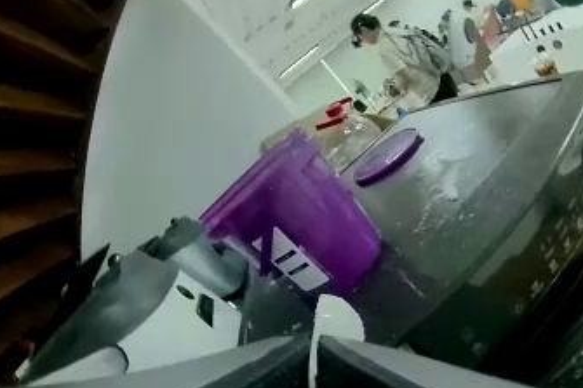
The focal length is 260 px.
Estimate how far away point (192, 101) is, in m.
1.389
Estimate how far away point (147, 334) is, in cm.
37.7
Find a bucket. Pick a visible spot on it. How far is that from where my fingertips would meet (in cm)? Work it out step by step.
Where the fingertips would meet: at (302, 334), depth ≈ 10.7 cm
Bucket: at (293, 214), depth ≈ 23.8 cm
Ahead = object depth − fingertip depth = 23.8 − 10.7 = 13.1 cm
Right of the fingertips ≈ -1.6 cm
Down from the fingertips ≈ -4.9 cm
Distance = √(ahead² + right² + down²) = √(13.1² + (-1.6)² + (-4.9)²) = 14.1 cm
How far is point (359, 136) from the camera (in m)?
0.927
